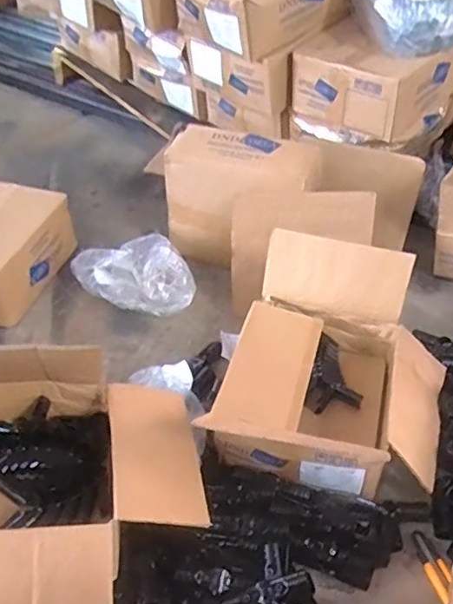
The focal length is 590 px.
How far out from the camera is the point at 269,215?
1.223m

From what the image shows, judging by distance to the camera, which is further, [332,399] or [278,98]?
[278,98]

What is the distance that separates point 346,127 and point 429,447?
0.798 m

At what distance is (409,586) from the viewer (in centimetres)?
83.4

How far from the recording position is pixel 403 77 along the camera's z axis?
1311mm

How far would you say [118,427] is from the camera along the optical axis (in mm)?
843

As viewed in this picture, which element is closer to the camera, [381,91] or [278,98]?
[381,91]

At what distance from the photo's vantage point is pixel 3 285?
1196 mm

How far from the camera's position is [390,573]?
84.9cm

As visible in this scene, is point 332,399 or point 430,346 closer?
point 332,399

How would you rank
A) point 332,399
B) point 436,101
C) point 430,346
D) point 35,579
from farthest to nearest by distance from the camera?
point 436,101 → point 430,346 → point 332,399 → point 35,579

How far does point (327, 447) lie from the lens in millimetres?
837

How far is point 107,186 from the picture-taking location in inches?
66.45

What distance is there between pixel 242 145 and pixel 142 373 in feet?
1.873

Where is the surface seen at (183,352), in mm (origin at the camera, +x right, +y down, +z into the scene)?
(-90, 108, 1222)

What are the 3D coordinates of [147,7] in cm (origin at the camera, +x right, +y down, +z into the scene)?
(-19.5, -72.5, 156.0)

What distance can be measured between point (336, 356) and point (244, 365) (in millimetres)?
218

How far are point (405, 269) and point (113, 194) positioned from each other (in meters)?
0.902

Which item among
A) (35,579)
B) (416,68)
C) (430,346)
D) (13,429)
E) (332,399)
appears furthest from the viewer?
(416,68)

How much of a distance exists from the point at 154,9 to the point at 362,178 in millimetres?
698

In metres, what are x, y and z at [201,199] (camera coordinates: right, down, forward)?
(-0.055, -0.225, 1.348)

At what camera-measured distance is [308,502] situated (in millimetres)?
891

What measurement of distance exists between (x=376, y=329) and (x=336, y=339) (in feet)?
0.290
